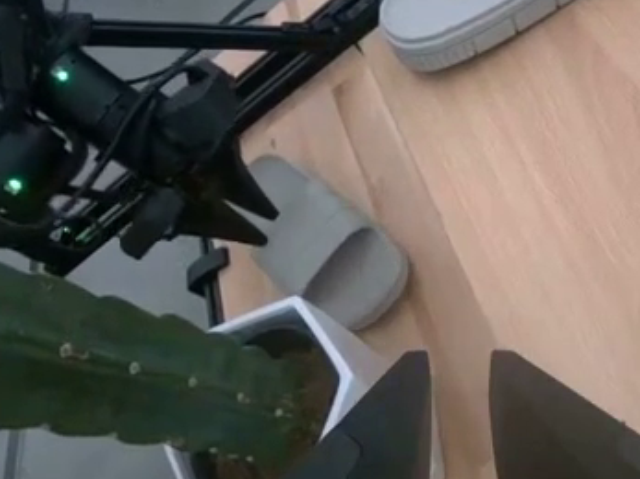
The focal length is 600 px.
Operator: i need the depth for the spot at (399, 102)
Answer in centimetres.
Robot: 37.7 cm
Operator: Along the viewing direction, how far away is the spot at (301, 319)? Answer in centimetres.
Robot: 37.2 cm
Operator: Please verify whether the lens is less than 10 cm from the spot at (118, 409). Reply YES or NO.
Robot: NO
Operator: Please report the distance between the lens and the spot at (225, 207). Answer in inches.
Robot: 20.7 in
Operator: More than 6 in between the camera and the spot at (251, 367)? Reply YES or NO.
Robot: YES
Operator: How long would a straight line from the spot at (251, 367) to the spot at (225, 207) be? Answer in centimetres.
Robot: 21.6 cm
